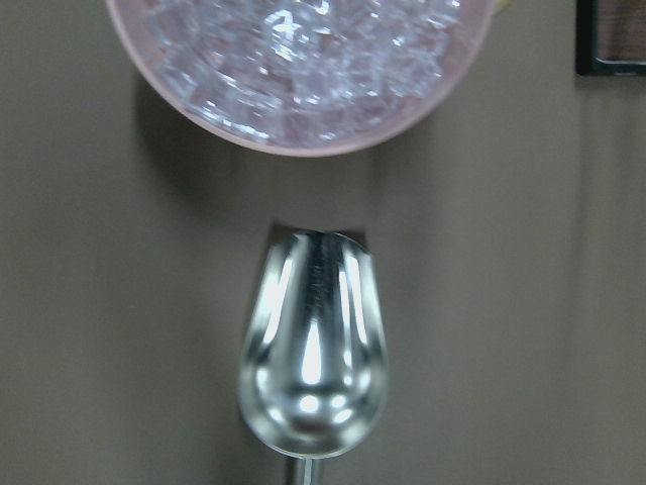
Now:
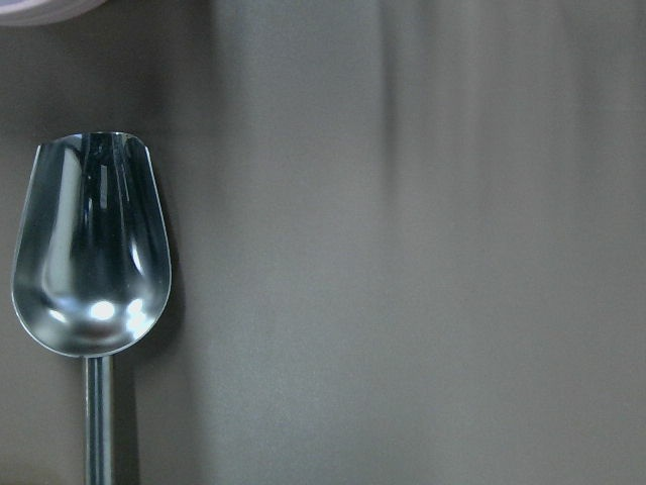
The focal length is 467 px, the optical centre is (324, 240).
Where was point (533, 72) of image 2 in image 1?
out of view
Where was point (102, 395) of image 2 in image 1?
out of view
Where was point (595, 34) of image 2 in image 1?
out of view
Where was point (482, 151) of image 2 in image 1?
out of view
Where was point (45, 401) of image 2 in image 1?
out of view
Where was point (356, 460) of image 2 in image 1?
out of view
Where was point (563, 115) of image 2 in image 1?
out of view
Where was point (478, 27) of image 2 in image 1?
out of view
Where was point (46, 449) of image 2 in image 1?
out of view
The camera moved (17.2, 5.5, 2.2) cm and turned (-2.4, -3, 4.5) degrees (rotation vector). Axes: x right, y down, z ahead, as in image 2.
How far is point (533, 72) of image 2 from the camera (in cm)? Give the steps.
In image 1: out of view, so can't triangulate
Depth: about 34.8 cm
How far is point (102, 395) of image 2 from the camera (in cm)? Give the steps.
In image 1: out of view, so can't triangulate
Depth: about 31.1 cm
